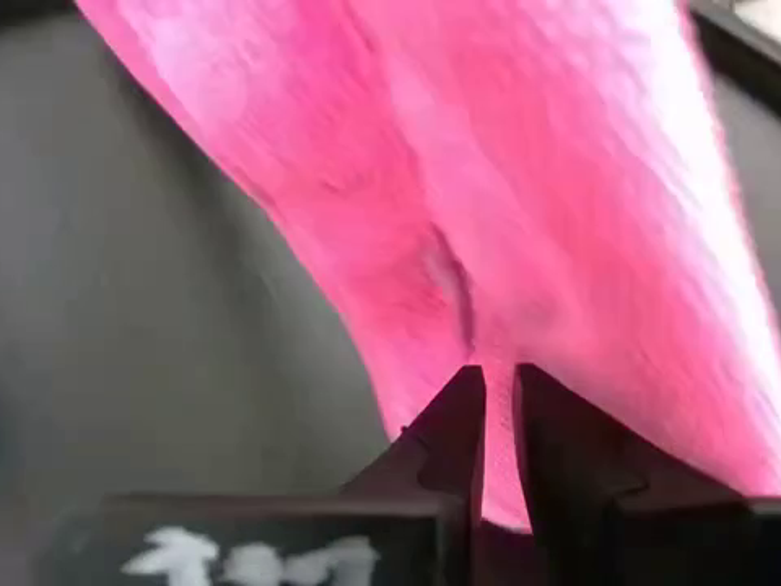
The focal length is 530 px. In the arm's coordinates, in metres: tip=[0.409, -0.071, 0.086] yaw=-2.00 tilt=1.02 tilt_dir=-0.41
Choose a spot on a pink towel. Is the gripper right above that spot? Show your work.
Pink towel: pixel (469, 140)
Going straight down, the gripper lands at: (484, 514)
Offset right in the image: about -0.006 m
Offset up in the image: about 0.022 m
Image right, in the arm's axes = (cos(yaw), sin(yaw)) = (cos(-2.00), sin(-2.00)) = (-0.416, -0.909)
Image up, in the arm's axes = (-sin(yaw), cos(yaw)) = (0.909, -0.416)
Move = offset right * image right + offset up * image up = -0.006 * (-0.416, -0.909) + 0.022 * (0.909, -0.416) = (0.022, -0.004) m
Goal = tip + move = (0.409, -0.071) + (0.022, -0.004) = (0.431, -0.075) m
Distance to move = sqrt(0.022^2 + (-0.004)^2) = 0.022 m
Lined up (within 0.02 m)? 0.022 >= 0.02, so no
